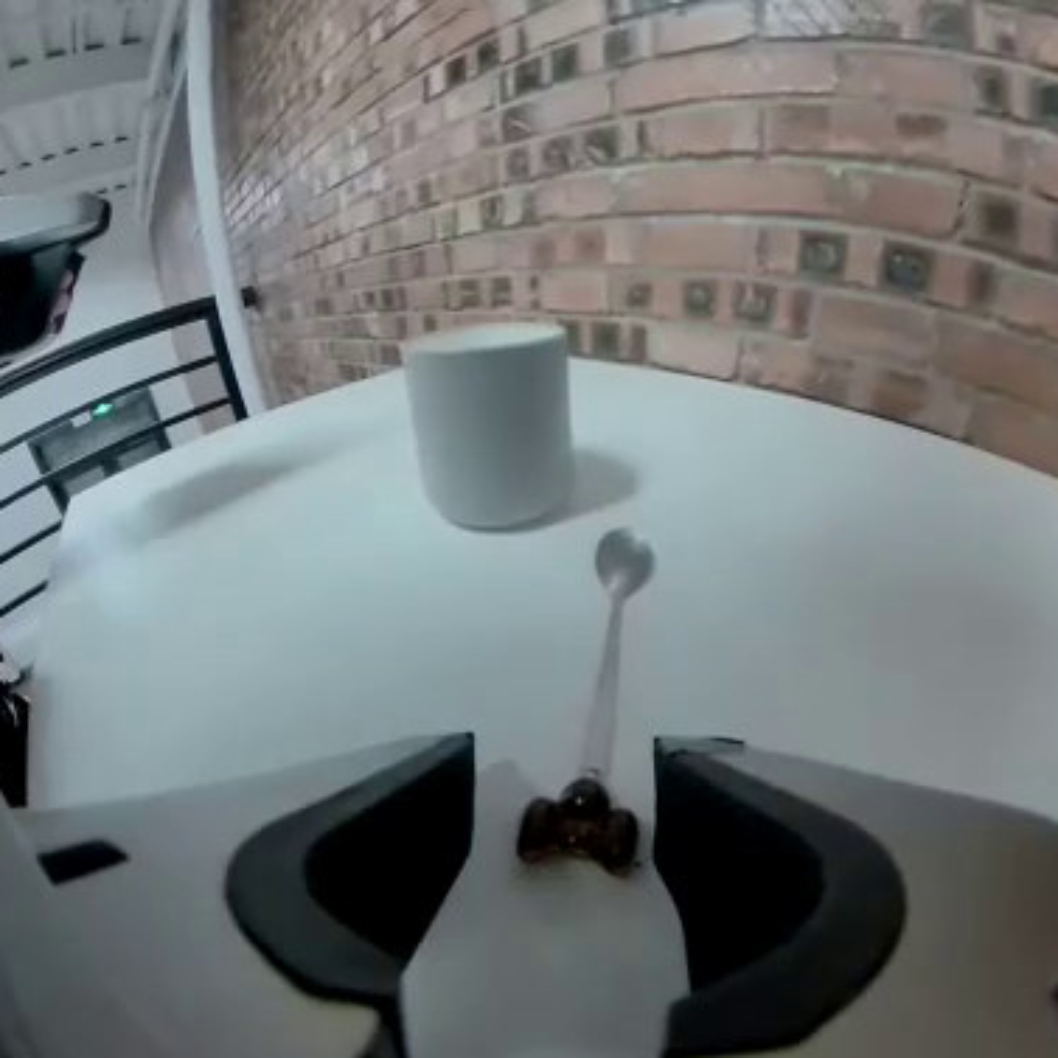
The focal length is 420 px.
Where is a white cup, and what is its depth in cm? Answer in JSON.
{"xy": [486, 385], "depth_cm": 18.0}
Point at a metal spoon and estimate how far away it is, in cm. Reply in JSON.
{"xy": [624, 557], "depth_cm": 20.8}
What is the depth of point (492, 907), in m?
0.090
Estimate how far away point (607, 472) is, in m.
0.284
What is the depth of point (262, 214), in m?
1.117
